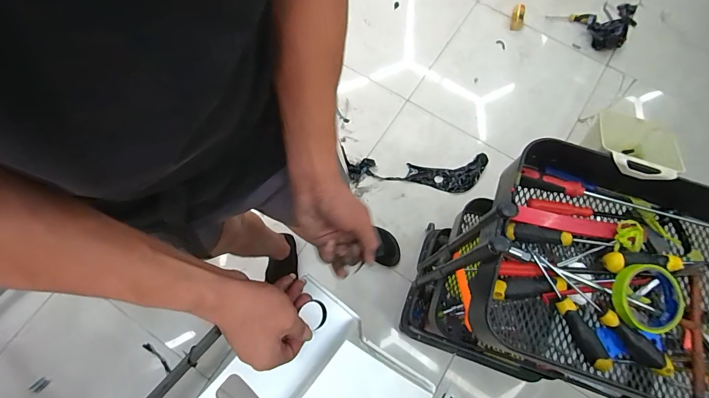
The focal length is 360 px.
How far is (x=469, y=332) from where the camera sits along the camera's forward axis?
77.2cm

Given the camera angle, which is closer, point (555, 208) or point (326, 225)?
point (326, 225)

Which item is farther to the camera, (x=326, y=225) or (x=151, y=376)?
(x=151, y=376)

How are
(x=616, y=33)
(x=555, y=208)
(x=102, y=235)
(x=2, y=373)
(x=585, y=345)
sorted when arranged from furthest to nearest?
(x=616, y=33), (x=2, y=373), (x=555, y=208), (x=585, y=345), (x=102, y=235)

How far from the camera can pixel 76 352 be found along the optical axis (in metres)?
1.192

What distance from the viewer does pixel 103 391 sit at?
1.170m

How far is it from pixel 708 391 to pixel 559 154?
14.79 inches

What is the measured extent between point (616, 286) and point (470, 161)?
897 mm

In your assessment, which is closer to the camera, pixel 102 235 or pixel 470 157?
pixel 102 235

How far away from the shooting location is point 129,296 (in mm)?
290

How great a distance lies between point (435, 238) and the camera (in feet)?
3.639

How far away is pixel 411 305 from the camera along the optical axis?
106.8 cm

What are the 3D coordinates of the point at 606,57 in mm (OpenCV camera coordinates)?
(1065, -598, 1527)

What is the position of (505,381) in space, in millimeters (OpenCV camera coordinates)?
(474, 575, 1139)

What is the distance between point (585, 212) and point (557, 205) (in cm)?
4.1

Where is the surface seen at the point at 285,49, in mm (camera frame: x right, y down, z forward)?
(-65, -141, 342)

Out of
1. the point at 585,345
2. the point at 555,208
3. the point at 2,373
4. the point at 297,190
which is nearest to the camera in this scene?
the point at 297,190

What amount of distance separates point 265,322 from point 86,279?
14.5 cm

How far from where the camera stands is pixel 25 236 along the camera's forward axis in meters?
0.245

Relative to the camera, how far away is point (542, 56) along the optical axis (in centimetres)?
153.1

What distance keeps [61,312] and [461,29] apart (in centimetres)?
188.8

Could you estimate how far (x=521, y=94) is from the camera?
1.451 metres

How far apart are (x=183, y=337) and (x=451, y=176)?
3.523ft
